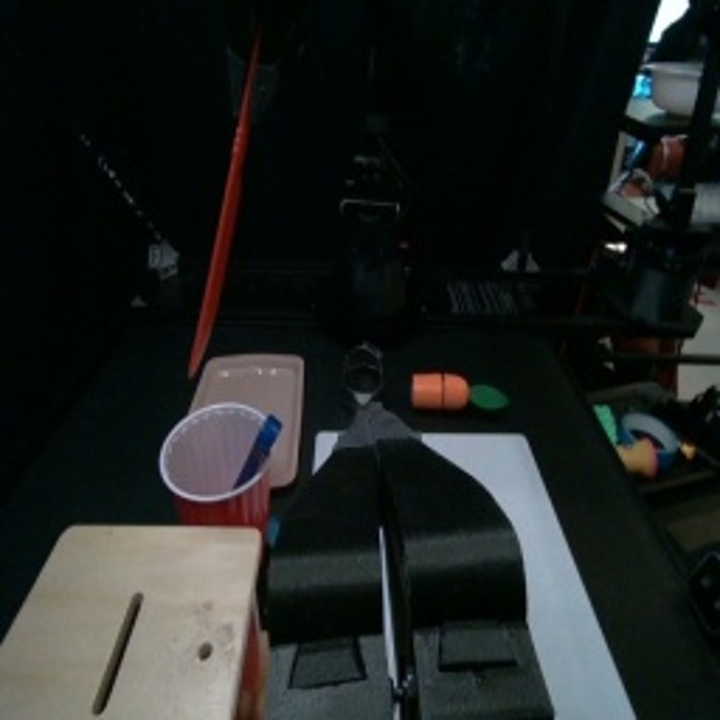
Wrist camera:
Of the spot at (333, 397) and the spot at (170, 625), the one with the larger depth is the spot at (333, 397).
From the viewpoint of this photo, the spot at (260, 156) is 81 cm away.
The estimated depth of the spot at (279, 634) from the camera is 7 cm.
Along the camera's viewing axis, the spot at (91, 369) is 68 cm out.
